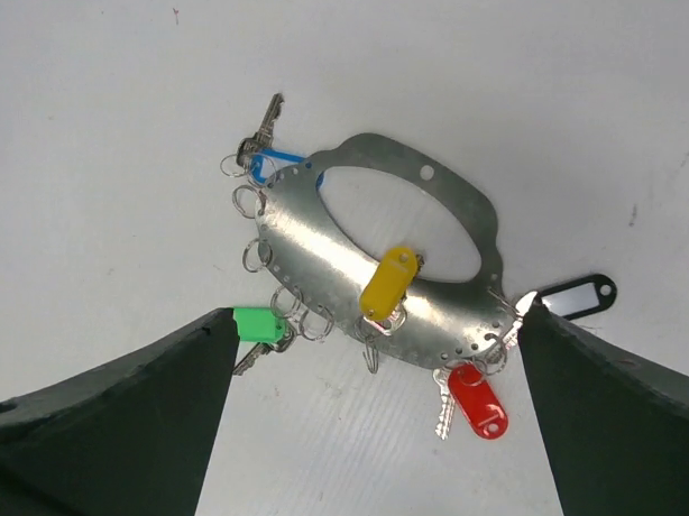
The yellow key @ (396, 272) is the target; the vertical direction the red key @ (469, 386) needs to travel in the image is up.
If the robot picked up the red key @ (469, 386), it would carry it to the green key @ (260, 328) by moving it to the left in the frame.
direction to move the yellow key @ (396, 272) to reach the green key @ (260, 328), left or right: left
